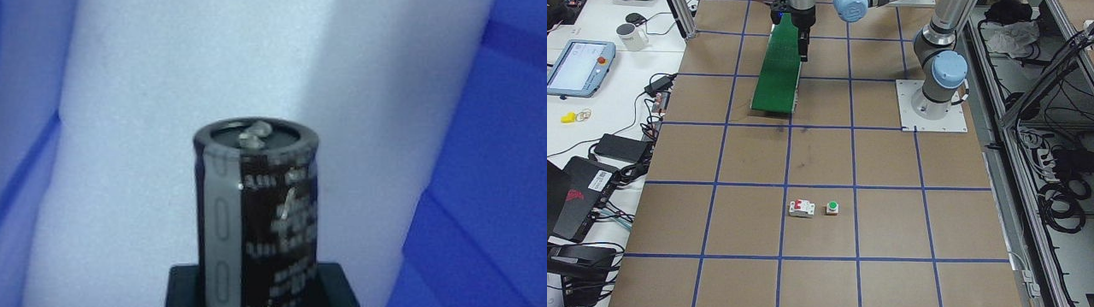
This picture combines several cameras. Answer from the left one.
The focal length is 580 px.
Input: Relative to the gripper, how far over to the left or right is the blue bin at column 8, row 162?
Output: Left: 0.08 m
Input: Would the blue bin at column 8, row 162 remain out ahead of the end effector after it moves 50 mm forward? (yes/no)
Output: No
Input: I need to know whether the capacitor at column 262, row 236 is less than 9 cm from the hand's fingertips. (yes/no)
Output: Yes
